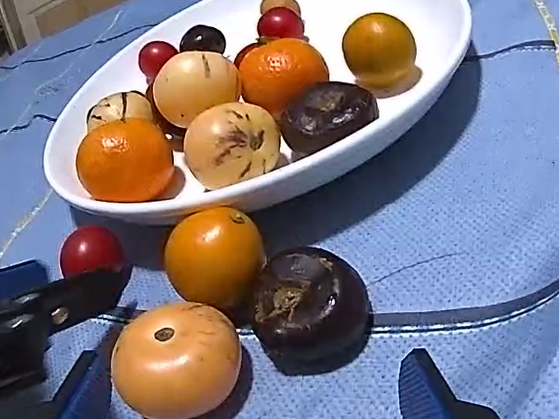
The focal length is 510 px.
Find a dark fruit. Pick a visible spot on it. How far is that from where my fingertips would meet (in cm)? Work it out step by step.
Where the fingertips would meet: at (260, 367), depth ≈ 12.9 cm
Dark fruit: at (309, 309), depth ≈ 15.6 cm
Ahead = object depth - fingertip depth = 15.6 - 12.9 = 2.7 cm
Right of the fingertips ≈ 1.5 cm
Down from the fingertips ≈ -1.1 cm
Distance = √(ahead² + right² + down²) = √(2.7² + 1.5² + (-1.1)²) = 3.3 cm
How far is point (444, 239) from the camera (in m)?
0.180
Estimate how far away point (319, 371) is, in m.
0.163
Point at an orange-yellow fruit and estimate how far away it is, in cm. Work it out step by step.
Position in the image: (215, 258)
Opposite edges: (167, 237), (260, 273)
Size in the image = √((260 - 167)² + (273 - 237)²) = 100 px
True size ≈ 3.6 cm
Depth = focal length × true size / size in the image = 510 × 3.6 / 100 = 18.4 cm
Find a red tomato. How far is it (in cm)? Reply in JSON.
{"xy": [91, 252], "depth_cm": 21.8}
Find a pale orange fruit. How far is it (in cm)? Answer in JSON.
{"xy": [176, 360], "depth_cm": 15.3}
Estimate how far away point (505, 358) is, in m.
0.133
